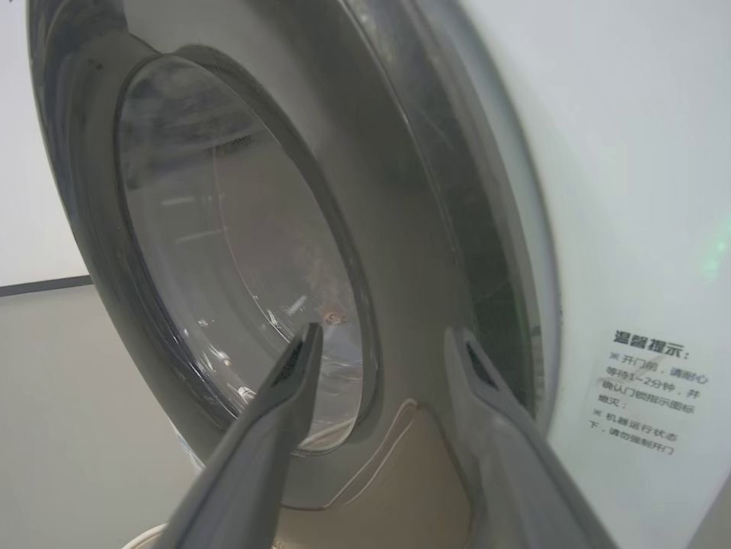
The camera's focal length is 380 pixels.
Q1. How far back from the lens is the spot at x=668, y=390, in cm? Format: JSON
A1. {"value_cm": 10.7}

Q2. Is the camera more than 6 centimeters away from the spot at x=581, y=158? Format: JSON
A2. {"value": true}

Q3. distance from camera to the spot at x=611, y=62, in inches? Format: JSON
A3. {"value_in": 3.5}

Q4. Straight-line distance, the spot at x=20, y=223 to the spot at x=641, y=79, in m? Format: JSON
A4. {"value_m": 1.791}

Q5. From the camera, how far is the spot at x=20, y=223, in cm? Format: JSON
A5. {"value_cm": 131.1}

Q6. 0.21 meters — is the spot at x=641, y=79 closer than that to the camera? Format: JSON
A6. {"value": true}

